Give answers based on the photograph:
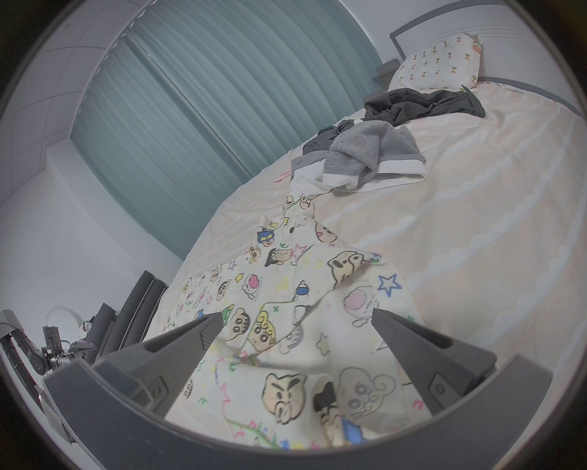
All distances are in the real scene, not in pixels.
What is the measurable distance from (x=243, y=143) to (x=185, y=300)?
136.8cm

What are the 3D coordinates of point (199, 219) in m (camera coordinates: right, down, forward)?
(-1.148, -0.189, 1.769)

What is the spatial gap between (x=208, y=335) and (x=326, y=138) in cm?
56.7

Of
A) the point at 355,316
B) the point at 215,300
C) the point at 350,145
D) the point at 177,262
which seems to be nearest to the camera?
the point at 355,316

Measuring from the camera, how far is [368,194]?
0.250 m

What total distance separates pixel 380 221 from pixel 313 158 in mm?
240

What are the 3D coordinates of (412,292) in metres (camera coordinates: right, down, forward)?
(0.109, 0.052, 0.119)

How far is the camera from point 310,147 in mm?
489

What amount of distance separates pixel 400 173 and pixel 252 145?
142.5cm

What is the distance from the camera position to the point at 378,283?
0.143 metres

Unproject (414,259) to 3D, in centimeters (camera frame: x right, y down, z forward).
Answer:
(12.4, 2.5, 13.7)

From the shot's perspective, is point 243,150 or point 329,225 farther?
point 243,150

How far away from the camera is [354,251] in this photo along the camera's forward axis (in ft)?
0.543

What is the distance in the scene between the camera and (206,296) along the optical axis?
345 mm

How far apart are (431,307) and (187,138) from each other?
1.870 meters

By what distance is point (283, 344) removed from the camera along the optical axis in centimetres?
15.4

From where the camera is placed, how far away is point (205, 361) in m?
0.192

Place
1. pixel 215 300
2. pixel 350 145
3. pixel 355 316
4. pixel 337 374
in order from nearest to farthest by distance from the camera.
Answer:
pixel 337 374 < pixel 355 316 < pixel 350 145 < pixel 215 300

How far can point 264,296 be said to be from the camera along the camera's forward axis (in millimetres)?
224

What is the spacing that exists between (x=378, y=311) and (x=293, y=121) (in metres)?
1.545

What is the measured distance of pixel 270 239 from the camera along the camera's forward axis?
336mm

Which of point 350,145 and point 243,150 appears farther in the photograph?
point 243,150

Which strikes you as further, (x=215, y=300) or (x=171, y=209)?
(x=171, y=209)
